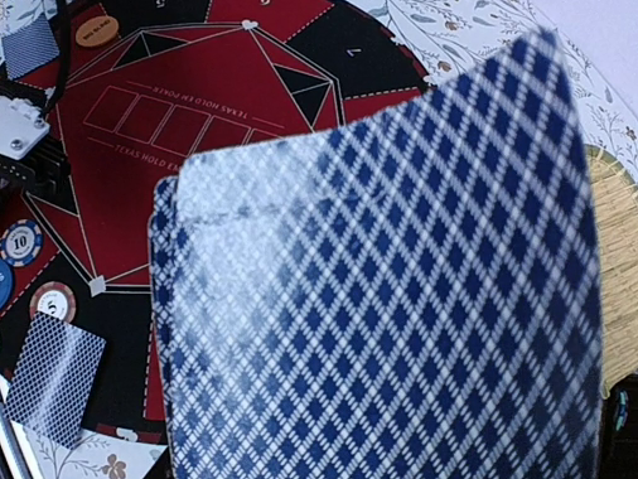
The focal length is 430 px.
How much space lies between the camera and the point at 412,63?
1.296 ft

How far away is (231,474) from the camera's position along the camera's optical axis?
0.055m

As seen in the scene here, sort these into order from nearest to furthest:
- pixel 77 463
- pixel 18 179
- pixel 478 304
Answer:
pixel 478 304, pixel 18 179, pixel 77 463

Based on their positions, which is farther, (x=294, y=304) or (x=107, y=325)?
(x=107, y=325)

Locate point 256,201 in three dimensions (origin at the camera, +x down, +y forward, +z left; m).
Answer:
(-0.005, 0.059, 0.009)

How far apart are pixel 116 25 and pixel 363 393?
0.455m

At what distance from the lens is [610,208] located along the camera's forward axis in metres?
0.343

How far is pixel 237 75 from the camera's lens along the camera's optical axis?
0.365 m

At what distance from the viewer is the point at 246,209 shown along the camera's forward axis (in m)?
0.060

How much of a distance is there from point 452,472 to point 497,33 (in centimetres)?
51.6

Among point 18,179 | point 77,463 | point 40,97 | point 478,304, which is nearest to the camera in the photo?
point 478,304

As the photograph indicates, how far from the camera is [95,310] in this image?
275 millimetres

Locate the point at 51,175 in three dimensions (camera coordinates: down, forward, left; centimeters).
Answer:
(-3.6, 22.1, 16.1)

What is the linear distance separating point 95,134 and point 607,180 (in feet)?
1.550

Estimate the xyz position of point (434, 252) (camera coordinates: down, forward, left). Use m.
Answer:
(0.002, 0.050, -0.014)

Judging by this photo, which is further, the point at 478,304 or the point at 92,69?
the point at 92,69

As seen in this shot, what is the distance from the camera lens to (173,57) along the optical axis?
0.366 meters

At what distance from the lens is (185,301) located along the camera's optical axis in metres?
0.060

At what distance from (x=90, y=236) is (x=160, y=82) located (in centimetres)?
15.6

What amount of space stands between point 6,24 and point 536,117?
1.860 feet

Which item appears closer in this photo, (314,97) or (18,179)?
(18,179)

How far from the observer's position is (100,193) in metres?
0.307
